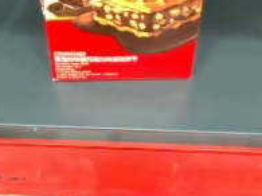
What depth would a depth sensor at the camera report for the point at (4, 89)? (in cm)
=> 27.7 centimetres
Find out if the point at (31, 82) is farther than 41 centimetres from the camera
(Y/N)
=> N
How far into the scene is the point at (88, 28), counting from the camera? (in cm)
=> 26.5 centimetres
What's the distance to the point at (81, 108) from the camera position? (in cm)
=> 26.5 centimetres
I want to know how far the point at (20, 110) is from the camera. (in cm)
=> 26.1 centimetres
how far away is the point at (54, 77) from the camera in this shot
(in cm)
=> 28.6 centimetres
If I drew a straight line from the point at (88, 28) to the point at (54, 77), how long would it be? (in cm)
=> 4.3 centimetres
